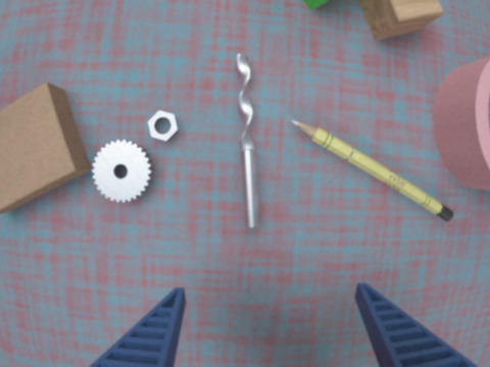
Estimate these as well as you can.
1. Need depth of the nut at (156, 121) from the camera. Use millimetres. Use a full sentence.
The nut at (156, 121) sits 195 mm from the camera.
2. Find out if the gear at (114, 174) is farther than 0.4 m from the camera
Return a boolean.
false
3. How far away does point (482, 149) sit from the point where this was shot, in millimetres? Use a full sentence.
In camera coordinates, point (482, 149) has a depth of 168 mm.
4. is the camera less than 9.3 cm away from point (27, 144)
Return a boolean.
false
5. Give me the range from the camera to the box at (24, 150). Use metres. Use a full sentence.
The box at (24, 150) is at a depth of 0.170 m.
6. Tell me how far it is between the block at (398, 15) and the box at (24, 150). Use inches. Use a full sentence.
A string stretched from the block at (398, 15) to the box at (24, 150) would measure 9.3 in.
